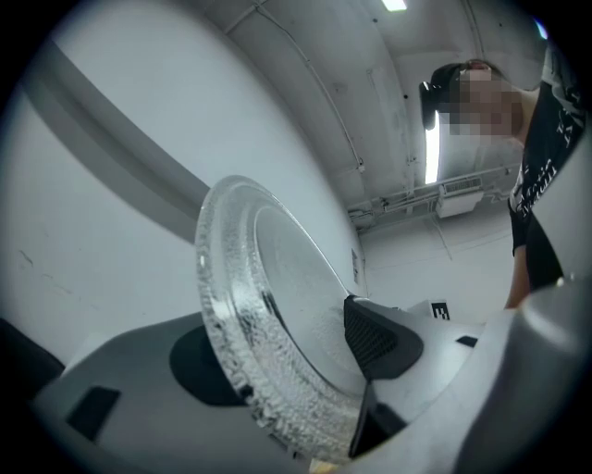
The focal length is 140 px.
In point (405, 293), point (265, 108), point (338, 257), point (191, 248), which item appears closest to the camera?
point (191, 248)

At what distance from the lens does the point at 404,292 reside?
211.2 centimetres

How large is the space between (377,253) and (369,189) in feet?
4.447

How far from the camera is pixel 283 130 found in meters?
1.077

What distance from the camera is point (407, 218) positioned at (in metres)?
2.681

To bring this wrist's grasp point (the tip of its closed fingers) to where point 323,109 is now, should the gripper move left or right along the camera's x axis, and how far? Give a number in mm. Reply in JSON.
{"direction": "right", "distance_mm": 285}

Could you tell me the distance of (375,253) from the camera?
109.76 inches

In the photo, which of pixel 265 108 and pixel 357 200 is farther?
pixel 357 200

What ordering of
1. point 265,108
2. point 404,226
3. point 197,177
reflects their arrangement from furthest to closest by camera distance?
point 404,226 → point 265,108 → point 197,177

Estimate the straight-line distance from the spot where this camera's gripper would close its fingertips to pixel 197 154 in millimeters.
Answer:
594

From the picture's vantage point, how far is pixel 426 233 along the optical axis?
234.6 centimetres

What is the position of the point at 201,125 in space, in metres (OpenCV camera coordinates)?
(-0.404, -0.457, 0.418)

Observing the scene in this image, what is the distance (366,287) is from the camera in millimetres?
2520

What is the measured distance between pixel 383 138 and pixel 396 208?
148.3 centimetres

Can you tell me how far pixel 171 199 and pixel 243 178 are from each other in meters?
0.312

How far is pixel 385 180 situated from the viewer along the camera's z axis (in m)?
2.168

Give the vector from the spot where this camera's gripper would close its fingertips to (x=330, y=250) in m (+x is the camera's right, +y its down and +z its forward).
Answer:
(0.305, 0.093, 1.226)

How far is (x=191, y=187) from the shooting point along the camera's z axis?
0.434 metres

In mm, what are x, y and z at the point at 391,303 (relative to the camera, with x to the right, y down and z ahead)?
(1708, 1246, 2140)

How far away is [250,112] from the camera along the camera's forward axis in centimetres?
71.6

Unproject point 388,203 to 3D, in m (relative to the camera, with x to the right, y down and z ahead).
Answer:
(1.532, -0.554, 2.127)

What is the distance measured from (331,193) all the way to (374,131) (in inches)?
42.73

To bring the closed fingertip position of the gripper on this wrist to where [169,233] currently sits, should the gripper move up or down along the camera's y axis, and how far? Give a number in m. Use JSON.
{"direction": "up", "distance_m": 0.060}

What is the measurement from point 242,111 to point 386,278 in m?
3.150

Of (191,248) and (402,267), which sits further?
(402,267)

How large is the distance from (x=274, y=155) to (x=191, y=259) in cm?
78.3
